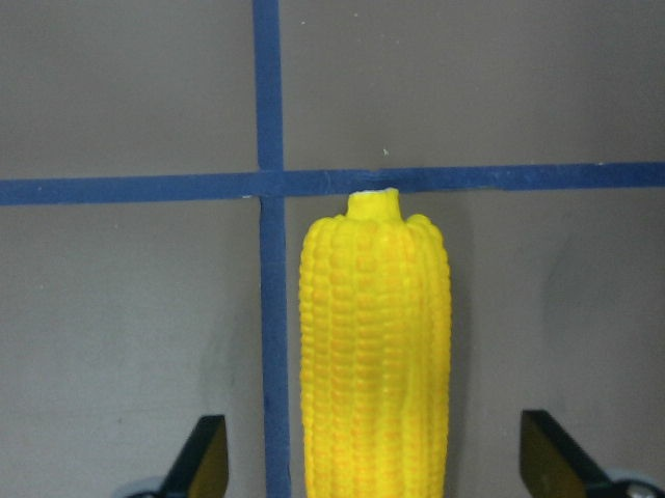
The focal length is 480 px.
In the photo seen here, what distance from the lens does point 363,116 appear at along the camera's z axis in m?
0.19

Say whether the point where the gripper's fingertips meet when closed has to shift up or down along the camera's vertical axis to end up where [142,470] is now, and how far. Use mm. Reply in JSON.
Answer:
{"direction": "down", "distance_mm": 30}

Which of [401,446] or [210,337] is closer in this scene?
[401,446]

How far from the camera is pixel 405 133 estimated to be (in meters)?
0.19

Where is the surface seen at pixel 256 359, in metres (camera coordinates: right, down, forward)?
(-0.031, 0.043, 0.190)

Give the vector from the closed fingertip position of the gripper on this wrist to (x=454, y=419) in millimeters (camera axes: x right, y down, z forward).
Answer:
(36, 10, 32)

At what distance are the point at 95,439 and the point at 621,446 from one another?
0.693ft

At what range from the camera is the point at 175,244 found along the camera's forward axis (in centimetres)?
18.7

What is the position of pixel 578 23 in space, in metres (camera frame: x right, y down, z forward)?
(0.094, -0.088, 0.184)

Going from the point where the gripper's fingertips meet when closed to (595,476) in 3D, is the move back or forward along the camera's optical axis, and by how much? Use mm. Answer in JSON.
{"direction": "back", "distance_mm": 51}

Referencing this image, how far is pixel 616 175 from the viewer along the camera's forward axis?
0.616 ft

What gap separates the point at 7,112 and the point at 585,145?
22.3 cm

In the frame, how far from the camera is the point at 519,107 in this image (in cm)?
18.6

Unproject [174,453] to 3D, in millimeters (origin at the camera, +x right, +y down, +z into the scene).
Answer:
(-64, 81, 192)

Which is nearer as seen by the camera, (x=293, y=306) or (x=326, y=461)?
(x=326, y=461)

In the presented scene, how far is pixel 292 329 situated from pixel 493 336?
0.08 m

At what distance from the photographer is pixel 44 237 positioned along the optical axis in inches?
7.35

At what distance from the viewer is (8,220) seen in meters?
0.19

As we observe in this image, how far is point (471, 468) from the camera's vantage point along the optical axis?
0.19m

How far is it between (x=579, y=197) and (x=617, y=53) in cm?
5.7

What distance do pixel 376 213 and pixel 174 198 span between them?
0.269 ft

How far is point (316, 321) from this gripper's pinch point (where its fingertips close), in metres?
0.04

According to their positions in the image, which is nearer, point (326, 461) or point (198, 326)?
point (326, 461)

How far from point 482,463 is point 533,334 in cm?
5.6

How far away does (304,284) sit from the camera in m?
0.16
